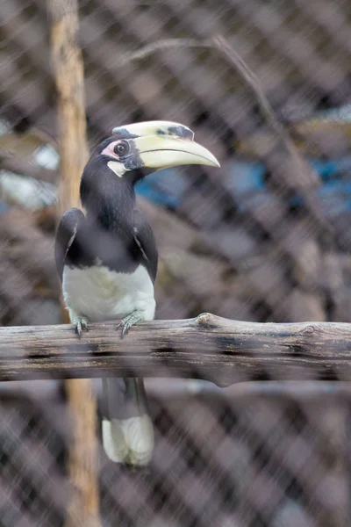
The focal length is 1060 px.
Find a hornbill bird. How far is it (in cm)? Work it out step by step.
Pixel: (118, 261)
Edge pixels: (111, 458), (129, 126)
Span in the image = sqrt((129 - 111)**2 + (458 - 126)**2) = 332 px
True span ~ 50.0 cm
Distance from the camera = focal length * true span / span in the image = 1060 * 50.0 / 332 = 159.6 cm
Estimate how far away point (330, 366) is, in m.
1.22
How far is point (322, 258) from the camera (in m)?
2.03
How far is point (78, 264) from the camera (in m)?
1.58
